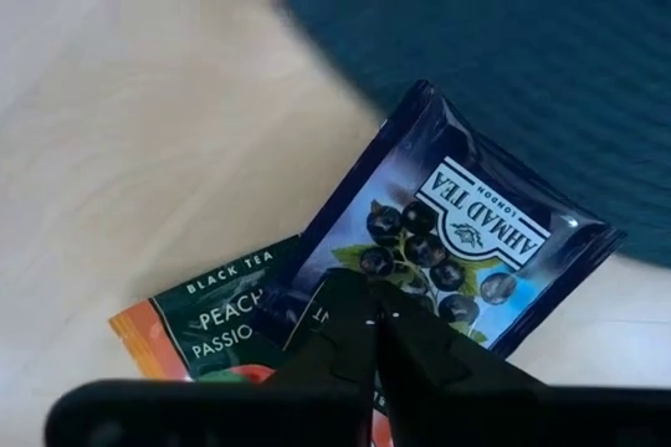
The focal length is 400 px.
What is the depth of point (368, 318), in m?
0.082
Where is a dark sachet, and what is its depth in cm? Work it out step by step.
Pixel: (441, 219)
Opposite edges: (331, 197), (519, 342)
Size in the image = √((519 − 331)² + (342 − 197)²) = 237 px
Physical size ≈ 6.0 cm
Depth = focal length × physical size / size in the image = 400 × 6.0 / 237 = 10.1 cm
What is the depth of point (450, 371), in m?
0.059
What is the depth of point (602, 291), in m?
0.103
